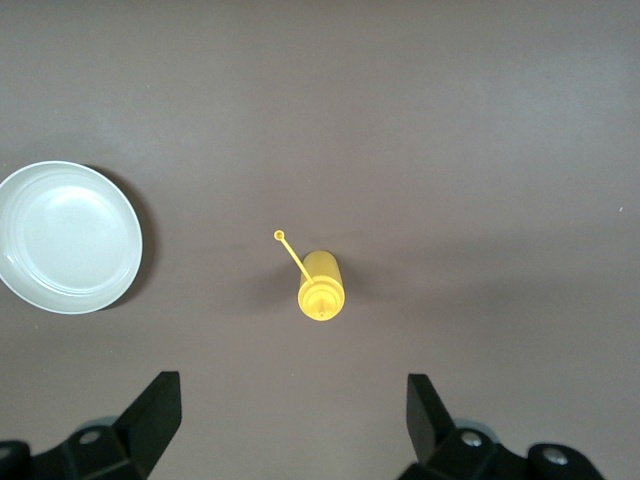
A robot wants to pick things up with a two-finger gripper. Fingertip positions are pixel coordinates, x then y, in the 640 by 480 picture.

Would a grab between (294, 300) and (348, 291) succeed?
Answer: Yes

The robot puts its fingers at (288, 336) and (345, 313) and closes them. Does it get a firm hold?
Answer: No

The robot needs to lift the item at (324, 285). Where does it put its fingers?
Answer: [[287, 301], [352, 274]]

